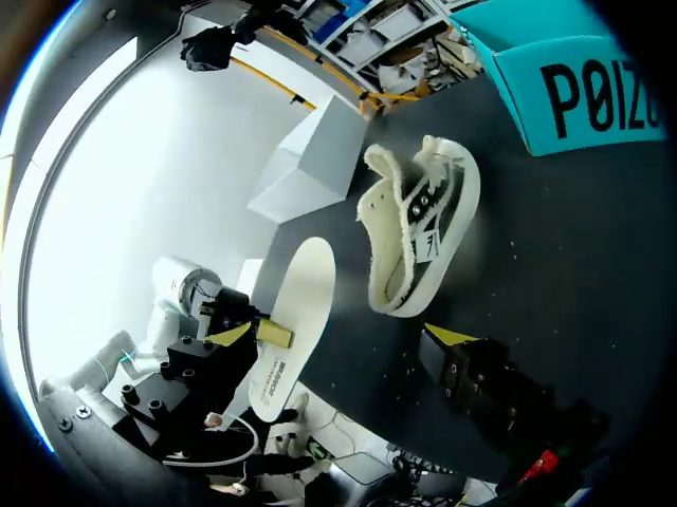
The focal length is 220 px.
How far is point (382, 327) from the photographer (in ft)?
0.974

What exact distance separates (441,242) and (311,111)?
2134 mm

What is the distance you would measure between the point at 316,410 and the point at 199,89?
2.604 metres

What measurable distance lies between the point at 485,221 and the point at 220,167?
164.2 centimetres

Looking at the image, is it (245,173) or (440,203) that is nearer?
(440,203)

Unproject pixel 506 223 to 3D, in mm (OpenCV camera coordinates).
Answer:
(199, -33, 212)

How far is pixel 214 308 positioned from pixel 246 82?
2105 mm

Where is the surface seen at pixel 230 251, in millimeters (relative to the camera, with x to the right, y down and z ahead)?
(-762, 5, 1429)

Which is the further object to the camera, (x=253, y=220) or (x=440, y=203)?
(x=253, y=220)

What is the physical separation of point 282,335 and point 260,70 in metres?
2.439

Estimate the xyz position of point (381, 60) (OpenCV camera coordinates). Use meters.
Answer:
(0.445, -2.036, 1.711)

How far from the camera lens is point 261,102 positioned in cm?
155.0

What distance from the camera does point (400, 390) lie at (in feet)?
0.763

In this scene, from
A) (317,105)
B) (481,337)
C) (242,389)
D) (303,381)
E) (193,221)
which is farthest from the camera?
(317,105)

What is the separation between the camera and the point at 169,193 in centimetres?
115.0

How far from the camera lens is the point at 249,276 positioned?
4.389ft

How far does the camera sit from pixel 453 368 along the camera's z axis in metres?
0.068

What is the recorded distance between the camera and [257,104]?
1527 mm

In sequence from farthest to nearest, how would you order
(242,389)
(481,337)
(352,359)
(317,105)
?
(317,105)
(242,389)
(352,359)
(481,337)

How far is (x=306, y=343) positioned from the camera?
0.721ft

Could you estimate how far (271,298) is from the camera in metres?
0.613

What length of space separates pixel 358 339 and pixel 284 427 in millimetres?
1724

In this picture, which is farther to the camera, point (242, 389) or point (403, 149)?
point (242, 389)
